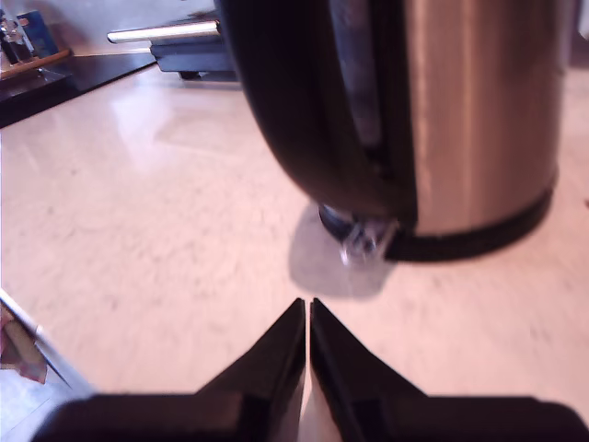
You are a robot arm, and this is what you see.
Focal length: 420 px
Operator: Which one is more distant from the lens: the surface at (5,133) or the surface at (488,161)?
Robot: the surface at (5,133)
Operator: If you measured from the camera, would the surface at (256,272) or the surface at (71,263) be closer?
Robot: the surface at (256,272)
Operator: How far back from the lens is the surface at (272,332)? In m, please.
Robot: 0.105 metres
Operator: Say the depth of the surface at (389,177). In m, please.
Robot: 0.203 metres
